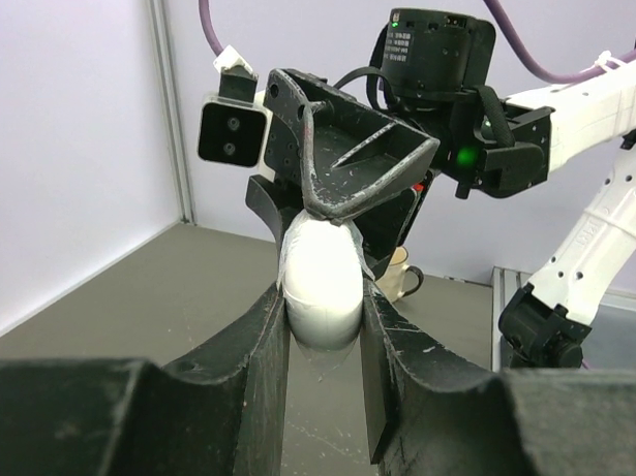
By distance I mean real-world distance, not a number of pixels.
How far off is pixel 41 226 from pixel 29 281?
9.4 centimetres

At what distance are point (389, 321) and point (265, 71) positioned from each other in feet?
2.600

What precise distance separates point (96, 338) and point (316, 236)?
61.5 cm

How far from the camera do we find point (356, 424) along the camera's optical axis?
0.491 meters

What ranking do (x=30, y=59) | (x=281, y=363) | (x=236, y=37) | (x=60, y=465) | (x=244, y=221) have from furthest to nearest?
(x=244, y=221), (x=236, y=37), (x=30, y=59), (x=281, y=363), (x=60, y=465)

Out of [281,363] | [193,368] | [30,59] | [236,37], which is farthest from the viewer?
[236,37]

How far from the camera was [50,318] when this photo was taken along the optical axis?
2.145 ft

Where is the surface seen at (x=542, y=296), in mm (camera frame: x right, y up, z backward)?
(258, -68, -457)

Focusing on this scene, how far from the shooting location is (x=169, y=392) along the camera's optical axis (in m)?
0.041

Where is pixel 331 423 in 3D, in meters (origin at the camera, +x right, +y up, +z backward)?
(0.017, -0.228, -0.492)

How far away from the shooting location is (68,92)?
0.682m

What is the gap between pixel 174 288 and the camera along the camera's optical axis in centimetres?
73.5

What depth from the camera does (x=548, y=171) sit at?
0.305m

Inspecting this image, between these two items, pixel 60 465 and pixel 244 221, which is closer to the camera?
pixel 60 465

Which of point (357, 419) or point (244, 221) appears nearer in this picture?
point (357, 419)

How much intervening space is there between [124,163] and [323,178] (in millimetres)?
784

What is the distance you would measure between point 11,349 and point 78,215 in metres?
0.255

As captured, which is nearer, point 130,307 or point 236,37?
point 130,307

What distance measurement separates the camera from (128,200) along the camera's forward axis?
0.852m

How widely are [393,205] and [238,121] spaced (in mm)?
121

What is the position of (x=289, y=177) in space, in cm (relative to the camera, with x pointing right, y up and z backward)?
(-1.7, 3.7, -24.4)

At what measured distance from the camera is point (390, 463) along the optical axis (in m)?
0.070

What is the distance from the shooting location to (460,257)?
32.59 inches
